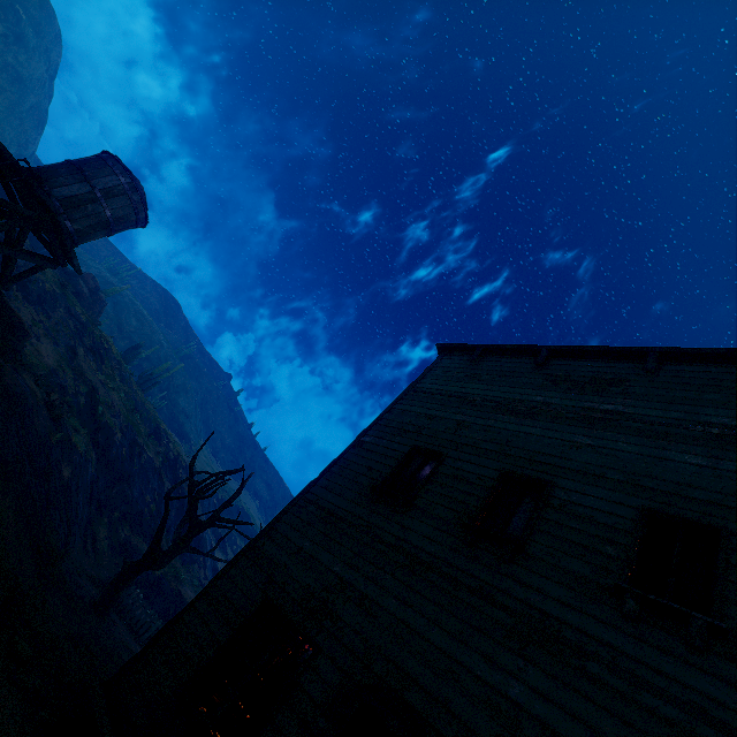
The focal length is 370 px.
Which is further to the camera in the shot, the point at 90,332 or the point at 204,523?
the point at 90,332

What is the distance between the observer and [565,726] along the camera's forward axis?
353 cm

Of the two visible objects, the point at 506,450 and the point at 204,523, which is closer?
the point at 506,450

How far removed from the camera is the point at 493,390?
28.4ft

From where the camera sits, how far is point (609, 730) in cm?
341

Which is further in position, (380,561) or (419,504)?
(419,504)

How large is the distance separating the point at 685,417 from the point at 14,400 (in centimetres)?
1724

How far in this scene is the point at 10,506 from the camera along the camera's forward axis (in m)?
9.29

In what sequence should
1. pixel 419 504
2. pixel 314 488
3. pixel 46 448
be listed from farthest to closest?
pixel 46 448 > pixel 314 488 > pixel 419 504

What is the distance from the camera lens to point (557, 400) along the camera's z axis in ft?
24.9

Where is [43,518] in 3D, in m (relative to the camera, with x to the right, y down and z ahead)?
(-9.90, 4.57, 11.21)

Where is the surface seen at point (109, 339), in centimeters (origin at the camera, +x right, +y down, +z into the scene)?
(-2139, -243, 3048)

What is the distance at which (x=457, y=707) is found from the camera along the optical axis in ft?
12.9

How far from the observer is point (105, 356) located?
26.6 metres

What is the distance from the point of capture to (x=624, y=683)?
3643mm

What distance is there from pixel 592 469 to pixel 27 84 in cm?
9566

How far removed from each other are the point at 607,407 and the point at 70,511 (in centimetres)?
1848

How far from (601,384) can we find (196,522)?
544 inches

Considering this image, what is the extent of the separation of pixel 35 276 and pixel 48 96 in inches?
3381

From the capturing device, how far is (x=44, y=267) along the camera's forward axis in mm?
12516

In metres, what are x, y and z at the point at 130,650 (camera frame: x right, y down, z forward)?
(-7.75, 9.18, 12.02)

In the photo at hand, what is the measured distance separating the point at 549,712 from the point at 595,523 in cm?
236

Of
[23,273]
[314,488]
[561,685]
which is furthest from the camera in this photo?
[23,273]
